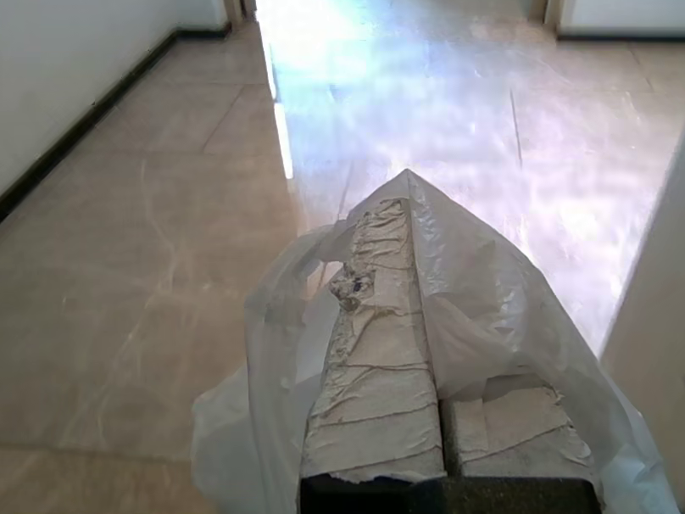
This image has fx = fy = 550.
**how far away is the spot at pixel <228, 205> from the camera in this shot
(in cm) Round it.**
About 126cm.

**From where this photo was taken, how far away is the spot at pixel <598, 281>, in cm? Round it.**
About 101cm.

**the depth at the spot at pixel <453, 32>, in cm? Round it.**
About 196cm.

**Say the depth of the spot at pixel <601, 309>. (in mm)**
About 959mm.

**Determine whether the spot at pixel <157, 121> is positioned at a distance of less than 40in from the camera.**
No.

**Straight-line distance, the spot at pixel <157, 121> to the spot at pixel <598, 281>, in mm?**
About 1244mm.

